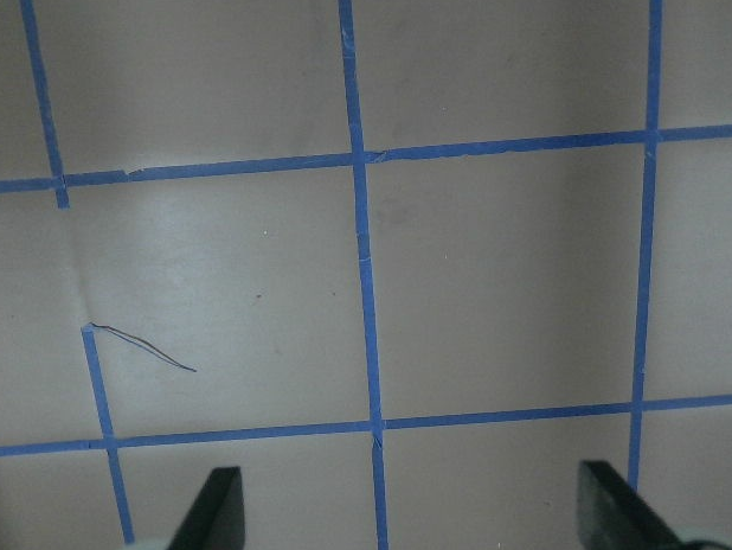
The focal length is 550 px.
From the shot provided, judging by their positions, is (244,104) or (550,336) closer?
(244,104)

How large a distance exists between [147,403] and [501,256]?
0.341 m

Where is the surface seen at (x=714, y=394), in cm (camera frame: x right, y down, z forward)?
(31.8, 10.9, 50.0)

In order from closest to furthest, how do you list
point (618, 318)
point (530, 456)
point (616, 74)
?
point (616, 74) → point (618, 318) → point (530, 456)

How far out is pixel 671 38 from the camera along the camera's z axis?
43.0cm

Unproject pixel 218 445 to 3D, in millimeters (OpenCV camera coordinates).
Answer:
(-136, 157, 508)

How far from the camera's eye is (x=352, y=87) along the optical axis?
0.436 meters

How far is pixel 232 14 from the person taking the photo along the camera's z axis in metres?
0.423

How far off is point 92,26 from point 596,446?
21.97 inches

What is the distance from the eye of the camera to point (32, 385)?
0.493m

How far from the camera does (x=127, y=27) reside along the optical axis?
424mm

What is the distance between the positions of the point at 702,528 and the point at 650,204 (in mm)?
329

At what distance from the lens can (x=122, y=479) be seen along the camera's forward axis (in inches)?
20.31

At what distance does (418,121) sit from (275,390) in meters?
0.264

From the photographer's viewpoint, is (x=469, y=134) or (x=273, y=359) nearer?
(x=469, y=134)

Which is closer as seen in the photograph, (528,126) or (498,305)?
(528,126)

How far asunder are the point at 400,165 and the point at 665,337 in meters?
0.280

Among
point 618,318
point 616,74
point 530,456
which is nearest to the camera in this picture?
point 616,74

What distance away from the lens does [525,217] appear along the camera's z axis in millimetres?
461

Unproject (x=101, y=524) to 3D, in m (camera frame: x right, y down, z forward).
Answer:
(-0.255, 0.240, 0.527)

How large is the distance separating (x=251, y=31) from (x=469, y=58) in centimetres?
17.0

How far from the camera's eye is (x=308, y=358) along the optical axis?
489mm

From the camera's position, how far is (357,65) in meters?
0.432
